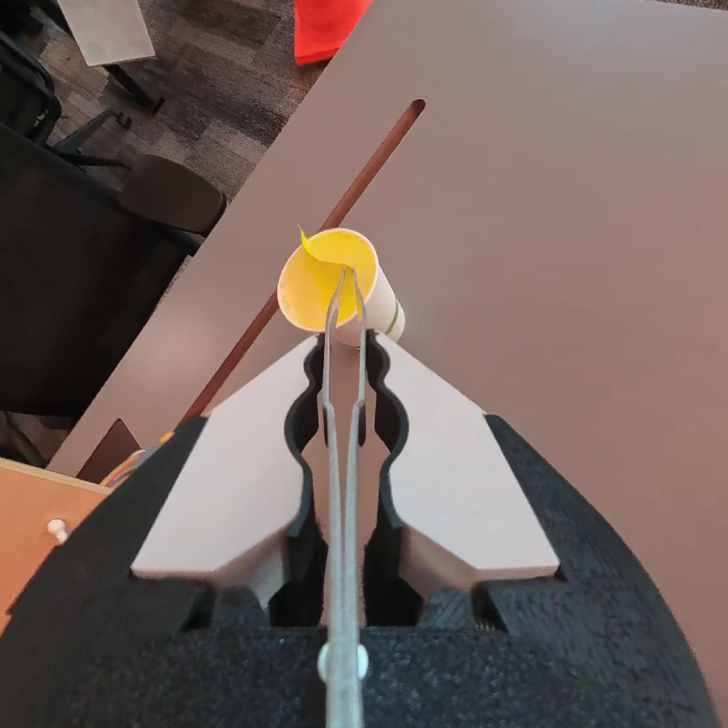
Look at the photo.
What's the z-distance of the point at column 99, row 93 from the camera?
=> 226.3 centimeters
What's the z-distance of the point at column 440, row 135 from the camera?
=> 45.4 centimeters
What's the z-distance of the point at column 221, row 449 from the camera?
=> 8.4 centimeters
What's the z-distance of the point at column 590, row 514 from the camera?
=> 7.3 centimeters
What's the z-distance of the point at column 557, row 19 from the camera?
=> 43.2 centimeters
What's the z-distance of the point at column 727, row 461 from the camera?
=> 29.1 centimeters
